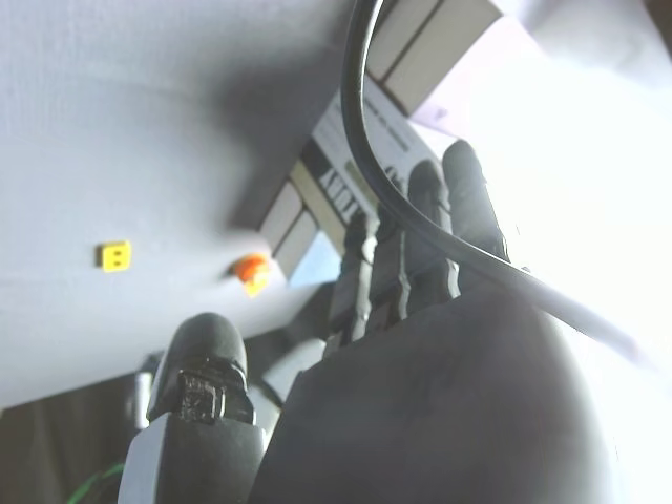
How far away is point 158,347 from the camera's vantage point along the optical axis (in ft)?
1.788

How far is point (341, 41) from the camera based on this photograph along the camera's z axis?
0.918 feet

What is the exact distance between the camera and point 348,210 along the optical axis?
0.326m
